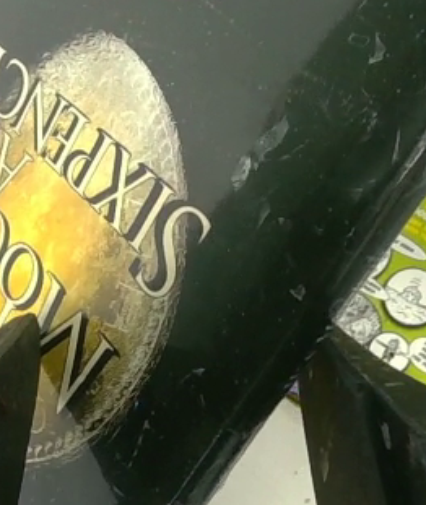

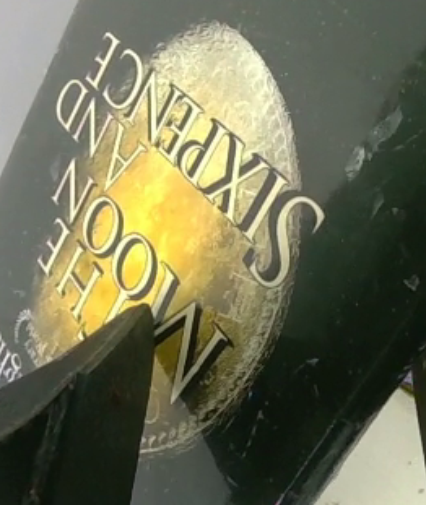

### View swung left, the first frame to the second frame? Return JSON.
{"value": "yes"}

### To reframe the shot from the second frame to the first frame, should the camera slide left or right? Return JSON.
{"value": "right"}

